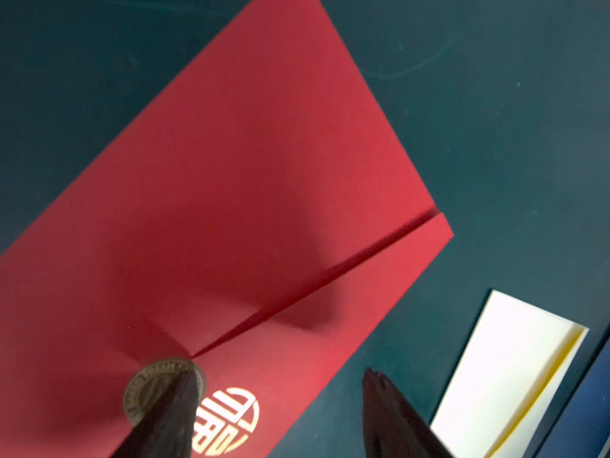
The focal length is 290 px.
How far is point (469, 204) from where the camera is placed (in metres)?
0.13

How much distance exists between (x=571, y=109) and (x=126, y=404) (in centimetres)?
21.4

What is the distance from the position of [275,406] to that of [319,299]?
42 millimetres

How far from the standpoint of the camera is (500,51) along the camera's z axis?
0.12 meters

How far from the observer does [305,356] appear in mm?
113

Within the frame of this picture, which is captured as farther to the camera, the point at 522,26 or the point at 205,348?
the point at 522,26

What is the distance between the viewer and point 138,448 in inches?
2.43

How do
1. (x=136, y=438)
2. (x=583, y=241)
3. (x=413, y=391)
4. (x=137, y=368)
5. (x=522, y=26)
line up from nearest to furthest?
(x=136, y=438), (x=137, y=368), (x=522, y=26), (x=413, y=391), (x=583, y=241)

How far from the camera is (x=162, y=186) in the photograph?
0.08m

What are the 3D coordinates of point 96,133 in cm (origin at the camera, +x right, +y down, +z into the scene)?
(-5.1, -2.2, 6.8)

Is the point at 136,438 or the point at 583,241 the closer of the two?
the point at 136,438

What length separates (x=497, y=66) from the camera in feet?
0.39

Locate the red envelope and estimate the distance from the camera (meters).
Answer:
(230, 173), 0.084 meters

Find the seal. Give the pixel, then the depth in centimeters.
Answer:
(150, 387), 8.9 centimeters

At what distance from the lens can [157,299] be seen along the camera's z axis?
8.4cm

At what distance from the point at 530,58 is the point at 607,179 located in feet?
0.32

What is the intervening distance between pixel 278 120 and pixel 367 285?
6.8 cm

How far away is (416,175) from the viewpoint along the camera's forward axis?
115mm

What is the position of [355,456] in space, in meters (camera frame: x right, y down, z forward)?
(0.023, 0.098, 0.141)
